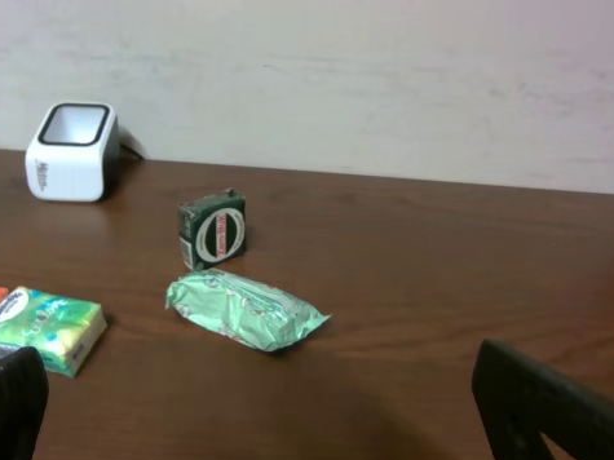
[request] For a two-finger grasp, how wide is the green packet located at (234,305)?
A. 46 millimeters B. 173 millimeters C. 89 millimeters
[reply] A.
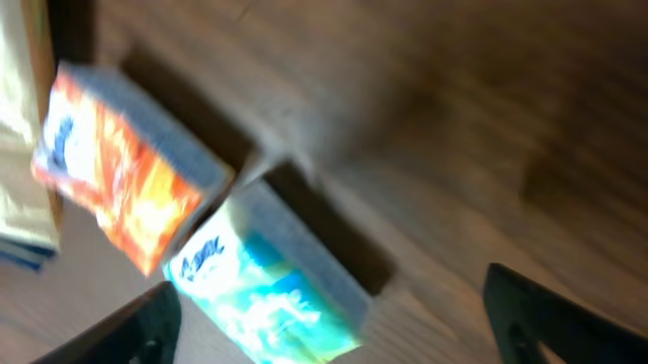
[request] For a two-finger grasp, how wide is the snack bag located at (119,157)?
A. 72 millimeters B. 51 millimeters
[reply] A.
